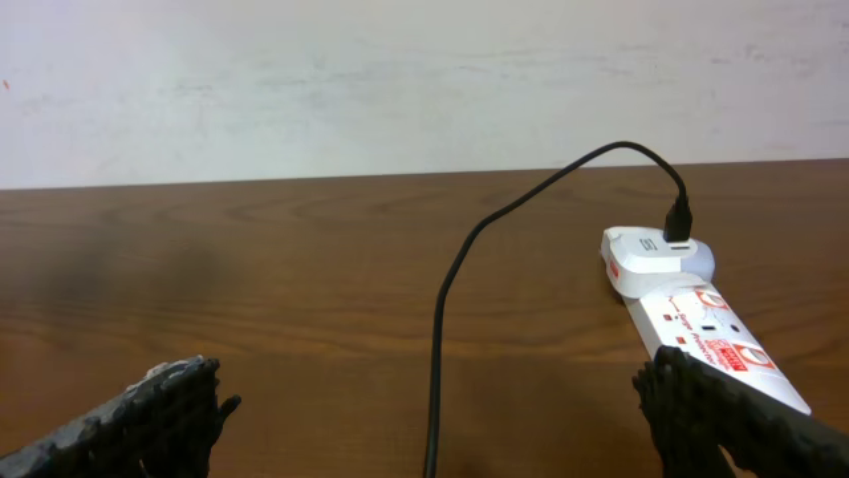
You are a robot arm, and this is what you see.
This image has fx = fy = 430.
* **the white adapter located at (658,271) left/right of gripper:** right
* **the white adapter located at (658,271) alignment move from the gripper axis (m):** right by 0.173 and down by 0.082
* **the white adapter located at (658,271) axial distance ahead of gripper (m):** 0.204
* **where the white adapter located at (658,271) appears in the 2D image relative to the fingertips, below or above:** above
